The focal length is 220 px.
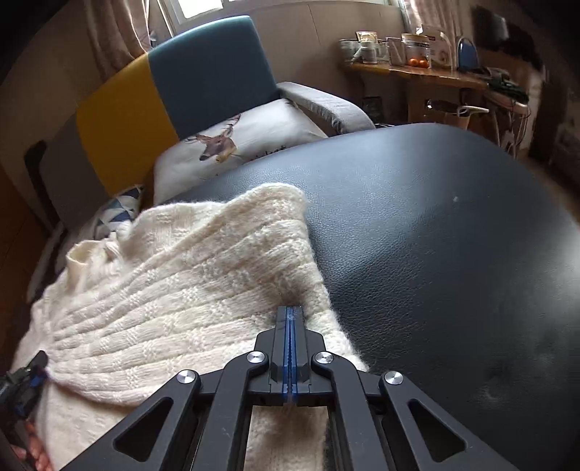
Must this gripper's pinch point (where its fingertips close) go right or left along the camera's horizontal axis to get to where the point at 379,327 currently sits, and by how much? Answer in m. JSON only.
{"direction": "right", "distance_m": 0.051}

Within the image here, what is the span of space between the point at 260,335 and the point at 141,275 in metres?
0.14

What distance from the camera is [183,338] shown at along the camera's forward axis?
0.13 m

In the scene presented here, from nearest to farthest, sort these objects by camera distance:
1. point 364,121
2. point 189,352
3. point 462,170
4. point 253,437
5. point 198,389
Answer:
point 198,389 → point 253,437 → point 189,352 → point 462,170 → point 364,121

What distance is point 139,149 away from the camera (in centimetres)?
60.0

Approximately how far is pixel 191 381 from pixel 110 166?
0.92 meters

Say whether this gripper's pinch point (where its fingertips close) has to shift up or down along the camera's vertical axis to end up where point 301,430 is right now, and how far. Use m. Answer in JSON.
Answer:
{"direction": "down", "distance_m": 0.054}

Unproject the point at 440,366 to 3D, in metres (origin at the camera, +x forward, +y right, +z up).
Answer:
(0.090, 0.083, -0.062)

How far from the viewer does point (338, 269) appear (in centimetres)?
14.5

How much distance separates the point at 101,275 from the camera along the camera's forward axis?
0.622 ft

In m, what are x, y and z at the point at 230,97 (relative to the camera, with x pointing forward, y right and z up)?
(0.588, -0.195, 0.520)

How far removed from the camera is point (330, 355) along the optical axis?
8.1cm

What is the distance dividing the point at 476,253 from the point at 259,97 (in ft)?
2.48

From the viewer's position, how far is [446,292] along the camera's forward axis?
11.3 centimetres

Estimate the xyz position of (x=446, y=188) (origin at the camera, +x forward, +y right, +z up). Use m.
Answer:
(0.165, 0.148, 0.061)

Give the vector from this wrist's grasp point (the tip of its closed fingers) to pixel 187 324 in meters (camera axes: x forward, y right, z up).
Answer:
(0.004, -0.069, -0.011)

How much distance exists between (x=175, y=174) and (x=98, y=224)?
33.3 centimetres

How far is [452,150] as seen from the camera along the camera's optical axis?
7.88 inches

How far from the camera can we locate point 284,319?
111 mm

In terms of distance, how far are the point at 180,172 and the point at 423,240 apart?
57.1cm

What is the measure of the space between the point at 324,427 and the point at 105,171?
974 millimetres

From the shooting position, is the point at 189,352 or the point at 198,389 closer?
the point at 198,389

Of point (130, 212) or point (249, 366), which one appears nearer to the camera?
point (249, 366)

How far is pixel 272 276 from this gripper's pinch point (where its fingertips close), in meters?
0.03

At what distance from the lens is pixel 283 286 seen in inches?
5.04

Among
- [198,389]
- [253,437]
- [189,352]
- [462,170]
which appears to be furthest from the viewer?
[462,170]

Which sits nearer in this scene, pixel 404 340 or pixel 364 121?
pixel 404 340
